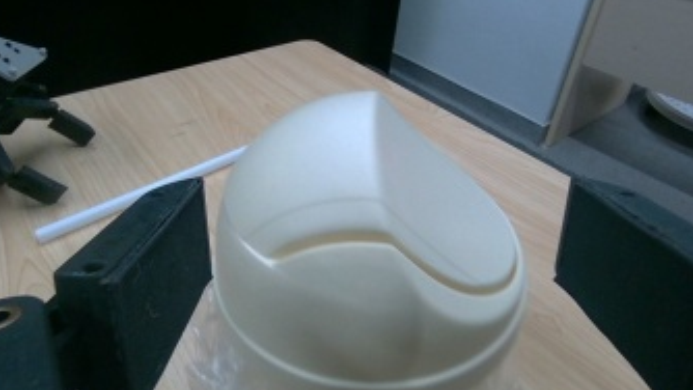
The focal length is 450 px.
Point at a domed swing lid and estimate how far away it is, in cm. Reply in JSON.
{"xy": [370, 243], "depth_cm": 13.6}
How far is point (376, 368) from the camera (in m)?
0.14
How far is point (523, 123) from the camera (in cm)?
163.2
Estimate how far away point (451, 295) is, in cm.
14.5
